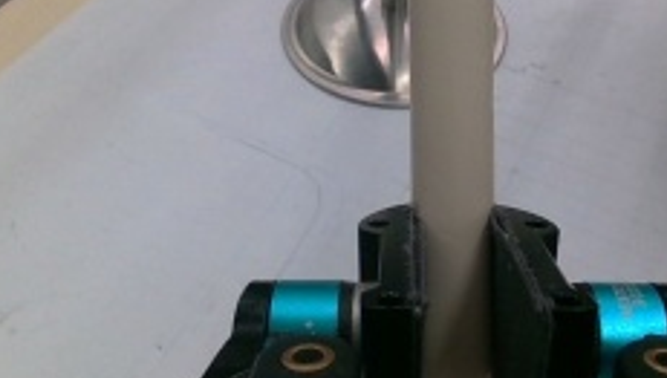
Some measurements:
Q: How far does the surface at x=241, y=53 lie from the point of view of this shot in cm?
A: 42
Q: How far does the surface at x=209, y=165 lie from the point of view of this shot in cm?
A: 36
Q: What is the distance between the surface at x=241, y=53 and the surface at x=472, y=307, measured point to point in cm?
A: 34
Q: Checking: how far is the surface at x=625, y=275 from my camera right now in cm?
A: 30
